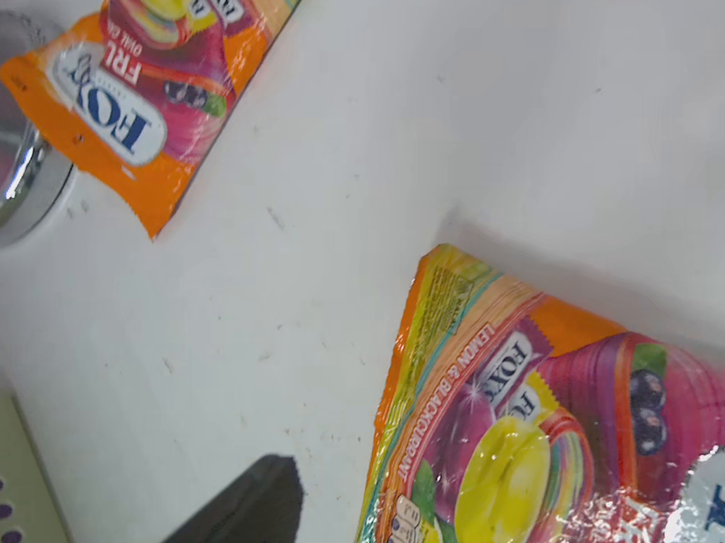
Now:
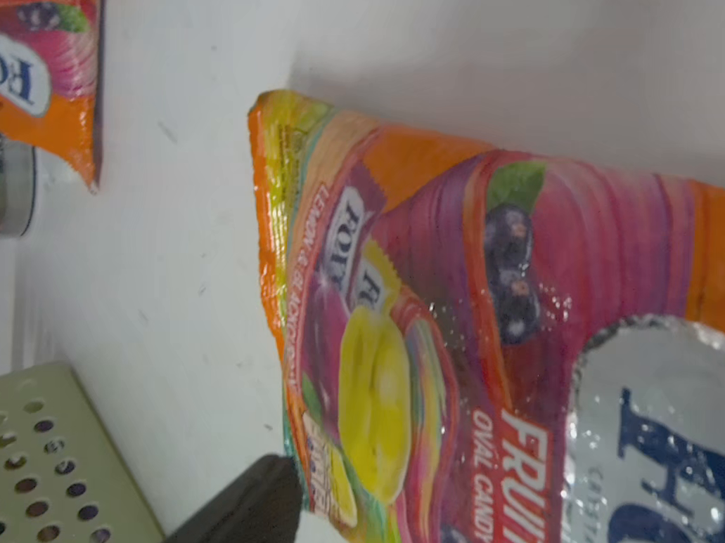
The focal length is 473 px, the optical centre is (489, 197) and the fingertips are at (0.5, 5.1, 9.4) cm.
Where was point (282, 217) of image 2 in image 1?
[423, 334]
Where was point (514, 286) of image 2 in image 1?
[649, 419]
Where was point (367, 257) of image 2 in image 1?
[528, 383]
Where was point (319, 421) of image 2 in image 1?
[426, 503]
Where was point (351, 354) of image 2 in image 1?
[487, 450]
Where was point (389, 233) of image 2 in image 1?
[554, 371]
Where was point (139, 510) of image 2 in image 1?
out of view
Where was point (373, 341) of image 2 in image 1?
[515, 442]
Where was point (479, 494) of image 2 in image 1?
out of view
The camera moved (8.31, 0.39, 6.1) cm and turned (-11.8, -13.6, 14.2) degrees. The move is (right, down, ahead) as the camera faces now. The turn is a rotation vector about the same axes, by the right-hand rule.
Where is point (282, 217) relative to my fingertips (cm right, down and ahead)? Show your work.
Match in image 1: (423, 334)
Lens distortion: small
Without the rotation = (423, 334) rotated by (11.8, 13.6, -14.2) degrees = (558, 231)
Disparity in x = 558 - 282 = 276 px
Pixels from centre = 558 - 489 = 69 px
Depth = (focal length * move right - pixels from centre * move ahead) / disparity = (473 * 8.31 - 69 * 6.1) / 276 = (3930.63 - 420.9) / 276 = 3509.73 / 276 = 12.7 cm
Right of the camera = (x - centre x) * depth / focal length = (282 - 489) * 12.7 / 473 = -5.6 cm
Down from the camera = (y - centre y) * depth / focal length = (217 - 197) * 12.7 / 473 = 0.5 cm
Offset = (right, down, depth) - fingertips = (-5.6, 0.5, 12.7) - (0.5, 5.1, 9.4) = (-6.1, -4.6, 3.3) cm
Between the fingers? no
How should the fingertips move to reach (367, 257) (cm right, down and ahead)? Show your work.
Match in image 1: (528, 383)
Lens distortion: small
Without the rotation = (528, 383) rotated by (11.8, 13.6, -14.2) degrees = (673, 257)
Disparity in x = 673 - 367 = 306 px
Pixels from centre = 673 - 489 = 184 px
Depth = (focal length * move right - pixels from centre * move ahead) / disparity = (473 * 8.31 - 184 * 6.1) / 306 = (3930.63 - 1122.4) / 306 = 2808.23 / 306 = 9.2 cm
Right of the camera = (x - centre x) * depth / focal length = (367 - 489) * 9.2 / 473 = -2.4 cm
Down from the camera = (y - centre y) * depth / focal length = (257 - 197) * 9.2 / 473 = 1.2 cm
Offset = (right, down, depth) - fingertips = (-2.4, 1.2, 9.2) - (0.5, 5.1, 9.4) = (-2.9, -3.9, -0.2) cm
Between the fingers? no
